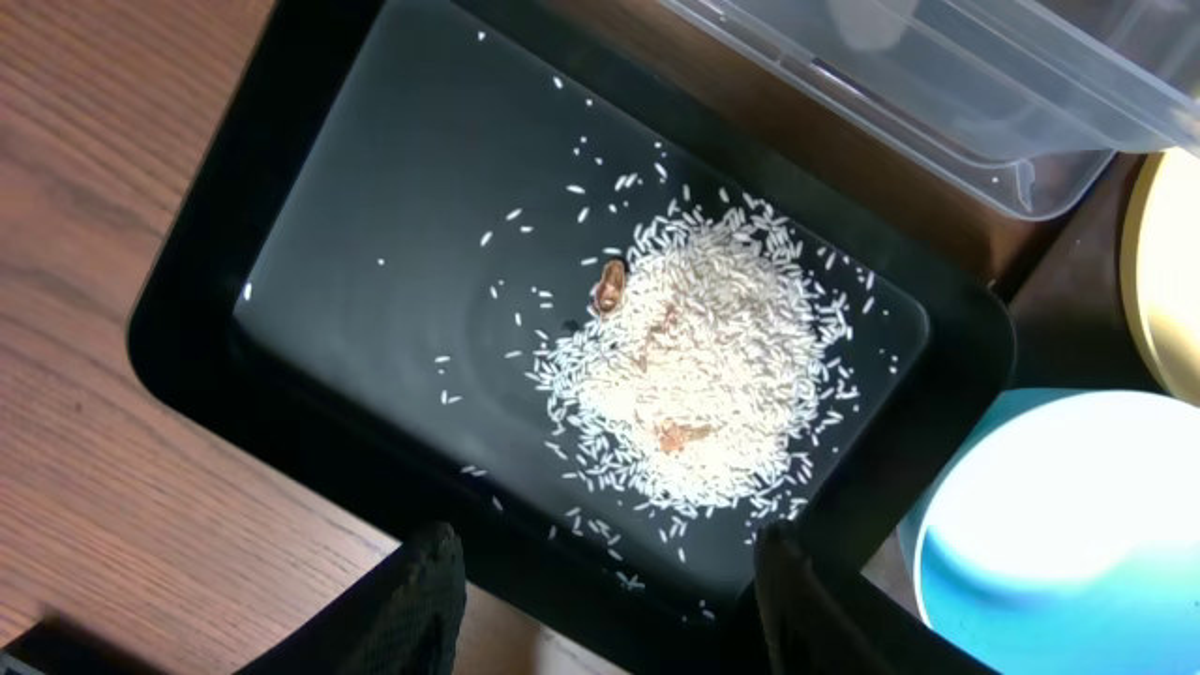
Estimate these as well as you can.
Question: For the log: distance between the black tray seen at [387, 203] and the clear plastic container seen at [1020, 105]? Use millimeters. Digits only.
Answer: 216

